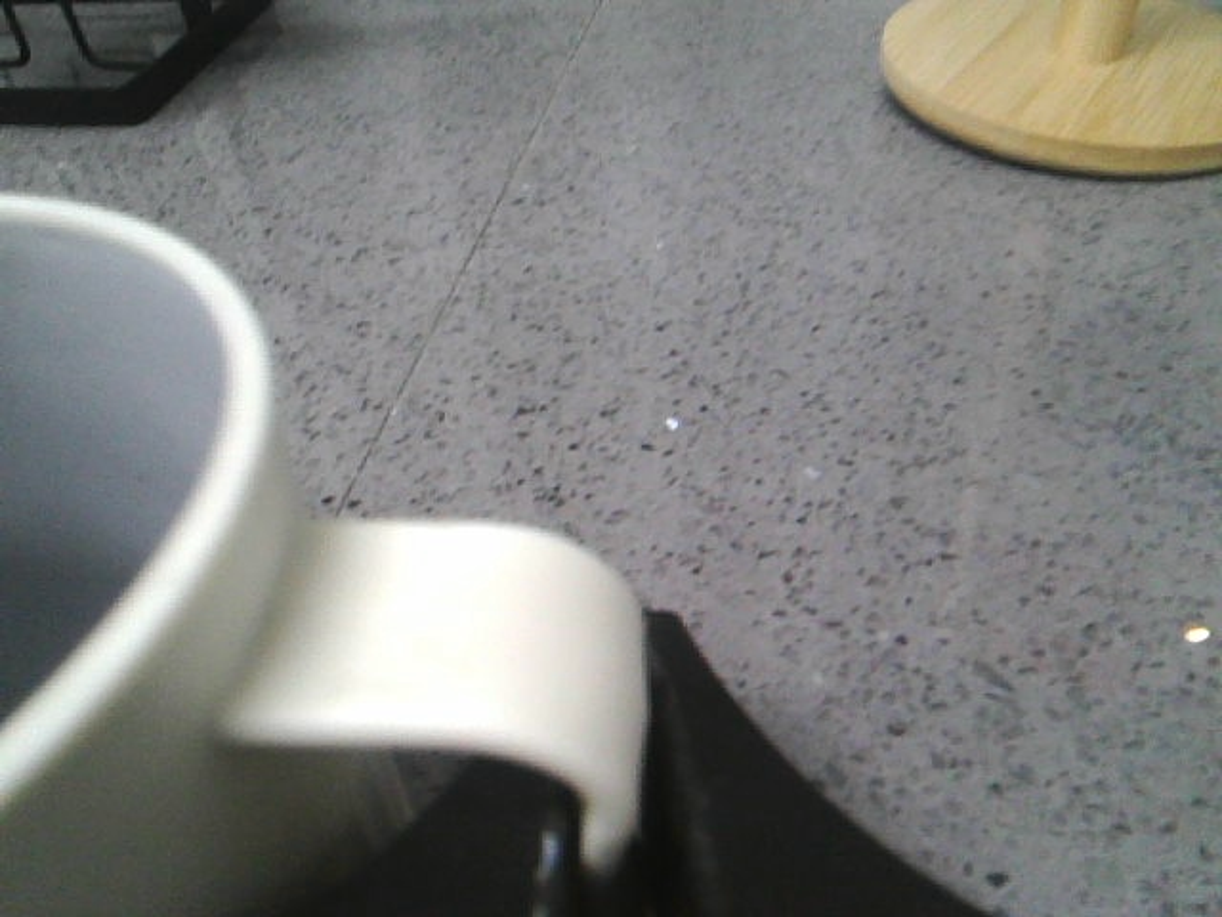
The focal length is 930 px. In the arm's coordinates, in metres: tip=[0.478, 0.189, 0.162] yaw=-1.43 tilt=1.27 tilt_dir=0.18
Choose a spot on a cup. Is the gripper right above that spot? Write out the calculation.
Cup: pixel (222, 660)
Spot straight below the gripper: (648, 799)
Error right in the picture ~ -0.021 m
Error up in the picture ~ -0.031 m (as if seen from straight overhead; perspective puts the point's pixel above the landing spot)
Picture right, in the arm's axes = (cos(yaw), sin(yaw)) = (cos(-1.43), sin(-1.43)) = (0.140, -0.990)
Picture up, in the arm's axes = (-sin(yaw), cos(yaw)) = (0.990, 0.140)
Move = error right * picture right + error up * picture up = -0.021 * (0.140, -0.990) + (-0.031) * (0.990, 0.140) = (-0.034, 0.016) m
Target = tip + move = (0.478, 0.189) + (-0.034, 0.016) = (0.444, 0.205) m
Length of the move = sqrt((-0.034)**2 + 0.016**2) = 0.038 m
Lined up (within 0.02 m)? 0.038 >= 0.02, so no
